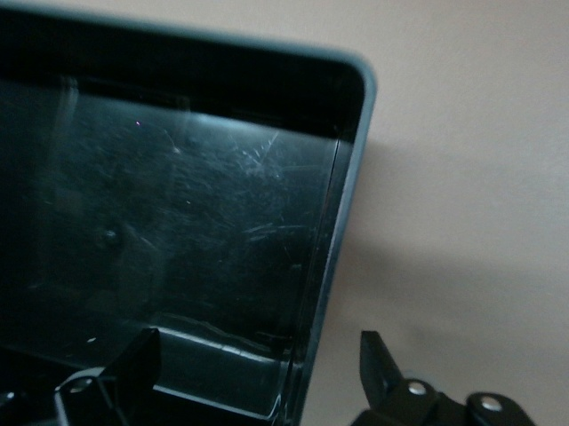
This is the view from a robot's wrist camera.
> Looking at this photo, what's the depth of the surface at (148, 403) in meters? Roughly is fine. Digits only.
0.24
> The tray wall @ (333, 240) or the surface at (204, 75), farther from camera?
surface at (204, 75)
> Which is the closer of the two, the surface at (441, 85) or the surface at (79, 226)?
surface at (441, 85)
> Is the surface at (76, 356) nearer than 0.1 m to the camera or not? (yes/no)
no
